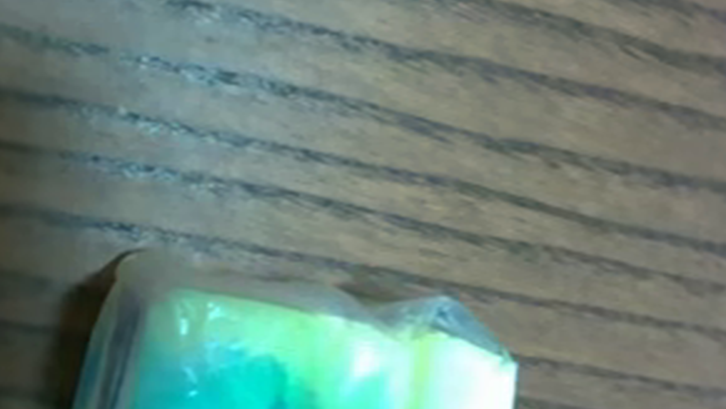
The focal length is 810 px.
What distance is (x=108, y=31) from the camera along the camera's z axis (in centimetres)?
9.7

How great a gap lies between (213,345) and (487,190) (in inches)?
2.22

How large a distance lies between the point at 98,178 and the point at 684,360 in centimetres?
9.8

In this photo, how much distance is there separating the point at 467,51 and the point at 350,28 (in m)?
0.02

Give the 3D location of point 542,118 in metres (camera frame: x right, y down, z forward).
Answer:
(0.025, -0.013, 0.126)

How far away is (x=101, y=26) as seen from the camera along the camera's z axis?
3.80 inches

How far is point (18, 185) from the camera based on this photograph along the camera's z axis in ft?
0.30

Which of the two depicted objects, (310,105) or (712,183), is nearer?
(310,105)

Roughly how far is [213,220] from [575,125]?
0.189 ft

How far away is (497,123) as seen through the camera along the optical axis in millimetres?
123

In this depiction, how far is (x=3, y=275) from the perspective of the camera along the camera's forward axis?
3.62 inches

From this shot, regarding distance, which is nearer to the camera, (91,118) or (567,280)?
(91,118)

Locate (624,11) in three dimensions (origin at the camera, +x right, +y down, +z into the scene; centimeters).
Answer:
(3.8, -2.9, 13.2)

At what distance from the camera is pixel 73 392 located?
96 mm

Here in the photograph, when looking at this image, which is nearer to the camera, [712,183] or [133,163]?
[133,163]

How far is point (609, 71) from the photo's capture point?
131 millimetres

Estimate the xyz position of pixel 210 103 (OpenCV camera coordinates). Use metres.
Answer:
(-0.020, -0.013, 0.103)

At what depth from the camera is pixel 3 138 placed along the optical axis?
0.09 meters

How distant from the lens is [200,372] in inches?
3.09
